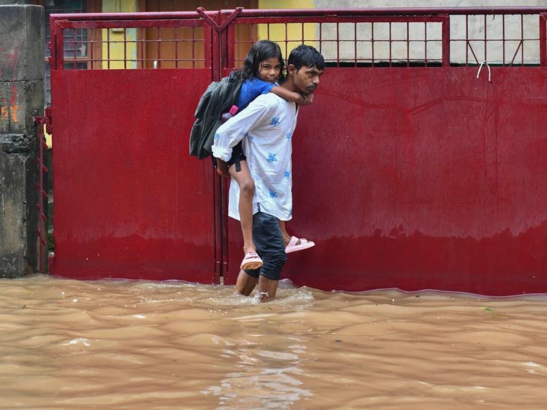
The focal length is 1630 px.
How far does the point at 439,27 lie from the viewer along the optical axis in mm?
23158

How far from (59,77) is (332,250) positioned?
259cm

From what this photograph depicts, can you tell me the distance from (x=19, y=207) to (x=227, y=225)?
1.76 meters

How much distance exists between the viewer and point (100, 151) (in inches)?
504

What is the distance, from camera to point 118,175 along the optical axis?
12.8 metres

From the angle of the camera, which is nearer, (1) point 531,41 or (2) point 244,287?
(2) point 244,287

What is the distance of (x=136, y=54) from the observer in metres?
23.3

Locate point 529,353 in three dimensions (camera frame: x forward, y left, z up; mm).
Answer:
(8376, -1313, -765)

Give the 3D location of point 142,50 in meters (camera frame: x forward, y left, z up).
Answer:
(22.70, 1.82, 2.14)

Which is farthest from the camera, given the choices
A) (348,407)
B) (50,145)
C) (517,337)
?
(50,145)

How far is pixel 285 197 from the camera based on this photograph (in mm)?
11109

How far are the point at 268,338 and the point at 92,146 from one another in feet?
14.1

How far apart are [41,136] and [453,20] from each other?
397 inches

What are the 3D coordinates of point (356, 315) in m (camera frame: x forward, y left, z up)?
(10.14, -0.52, -0.69)

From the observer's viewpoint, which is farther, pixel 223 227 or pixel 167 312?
pixel 223 227

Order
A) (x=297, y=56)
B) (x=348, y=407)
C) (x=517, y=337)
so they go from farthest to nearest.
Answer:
(x=297, y=56) > (x=517, y=337) > (x=348, y=407)

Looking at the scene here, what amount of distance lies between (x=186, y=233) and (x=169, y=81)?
1.18 meters

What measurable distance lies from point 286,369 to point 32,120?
234 inches

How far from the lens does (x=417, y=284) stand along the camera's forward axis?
1209 centimetres

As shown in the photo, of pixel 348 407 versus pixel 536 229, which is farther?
pixel 536 229

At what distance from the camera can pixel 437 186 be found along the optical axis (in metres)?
12.0

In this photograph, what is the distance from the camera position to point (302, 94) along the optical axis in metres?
11.0

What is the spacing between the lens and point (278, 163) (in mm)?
10992
